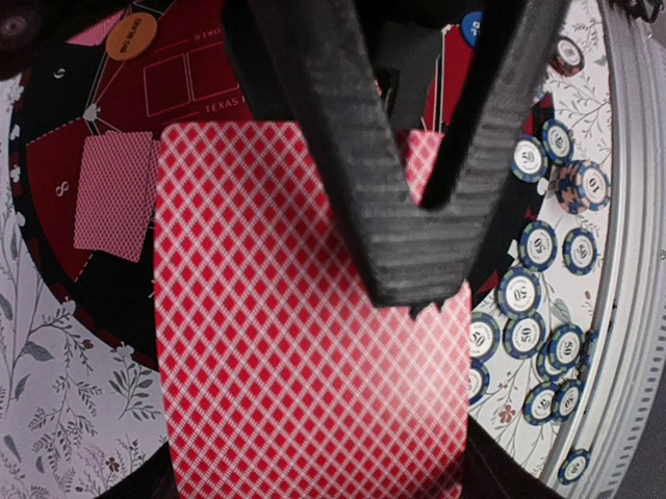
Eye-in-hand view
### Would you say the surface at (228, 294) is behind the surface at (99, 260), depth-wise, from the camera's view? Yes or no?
no

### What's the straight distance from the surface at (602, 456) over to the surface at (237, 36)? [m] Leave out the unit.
0.428

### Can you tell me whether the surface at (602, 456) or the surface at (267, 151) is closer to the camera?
surface at (267, 151)

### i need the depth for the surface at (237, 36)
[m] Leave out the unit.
0.076

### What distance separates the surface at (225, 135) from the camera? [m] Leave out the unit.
0.064

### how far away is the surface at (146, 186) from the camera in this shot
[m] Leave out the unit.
0.226

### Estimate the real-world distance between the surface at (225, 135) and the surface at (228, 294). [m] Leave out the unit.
0.030

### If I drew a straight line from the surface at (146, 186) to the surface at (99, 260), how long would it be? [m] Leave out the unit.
0.066

